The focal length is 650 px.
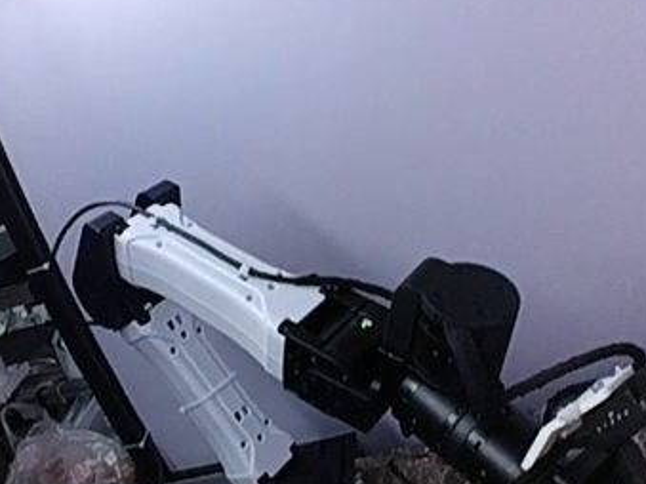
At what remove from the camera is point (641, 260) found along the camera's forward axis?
29.21 inches

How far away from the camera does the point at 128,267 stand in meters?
0.518

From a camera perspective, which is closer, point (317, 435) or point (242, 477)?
point (242, 477)

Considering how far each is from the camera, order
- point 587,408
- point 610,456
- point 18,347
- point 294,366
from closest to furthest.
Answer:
point 587,408
point 610,456
point 294,366
point 18,347

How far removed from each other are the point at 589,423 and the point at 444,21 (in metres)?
0.479

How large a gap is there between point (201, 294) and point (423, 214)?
0.331 metres

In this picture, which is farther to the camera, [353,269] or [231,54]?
[353,269]

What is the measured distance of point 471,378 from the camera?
0.353 metres

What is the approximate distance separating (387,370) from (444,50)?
1.291 feet

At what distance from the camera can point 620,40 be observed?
653mm

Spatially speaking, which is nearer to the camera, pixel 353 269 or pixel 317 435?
pixel 353 269

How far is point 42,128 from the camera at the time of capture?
716mm

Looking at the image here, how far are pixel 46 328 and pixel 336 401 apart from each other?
1020mm

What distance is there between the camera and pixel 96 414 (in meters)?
0.948

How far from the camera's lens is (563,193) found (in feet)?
2.356

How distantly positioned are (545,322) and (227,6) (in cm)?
53.0

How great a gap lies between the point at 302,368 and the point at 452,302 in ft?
0.415

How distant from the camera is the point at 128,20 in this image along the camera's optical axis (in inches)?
26.35

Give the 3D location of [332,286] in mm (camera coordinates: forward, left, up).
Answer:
(466, -7, -32)

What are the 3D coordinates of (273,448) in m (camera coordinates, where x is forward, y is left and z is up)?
(0.594, 0.047, -0.195)

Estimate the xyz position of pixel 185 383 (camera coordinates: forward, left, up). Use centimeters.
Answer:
(58.0, 12.6, -13.0)

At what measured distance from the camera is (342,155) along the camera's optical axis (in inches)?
28.15

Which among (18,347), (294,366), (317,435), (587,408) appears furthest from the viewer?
(18,347)
